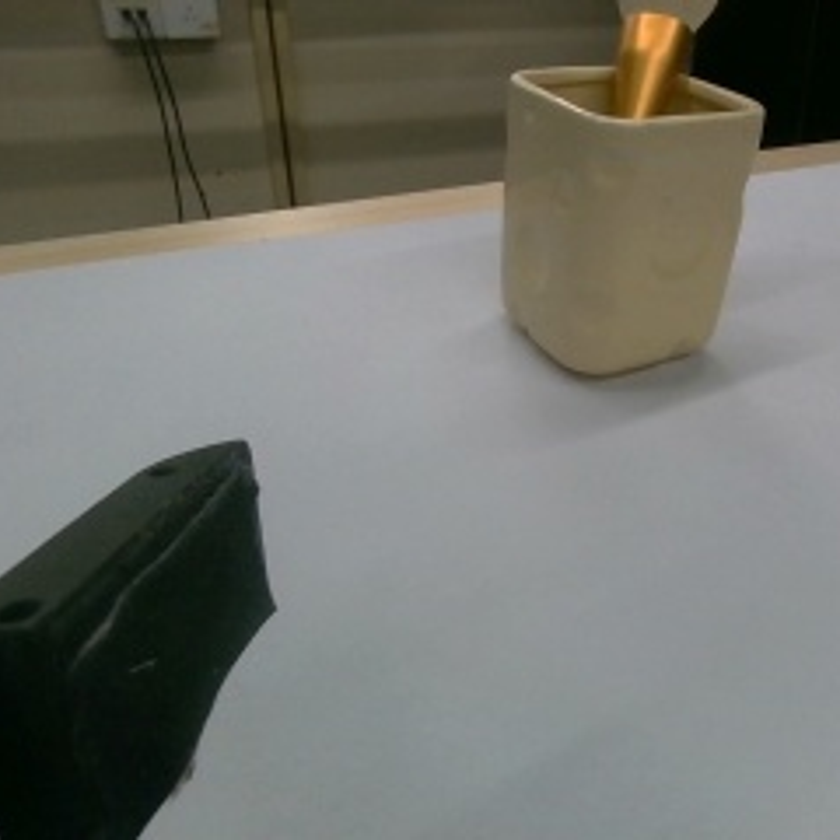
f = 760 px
Q1. Width of the cup please. No need to be exact.
A1. 10 cm

Q2. Say the depth of the cup. No need to be exact.
A2. 28 cm

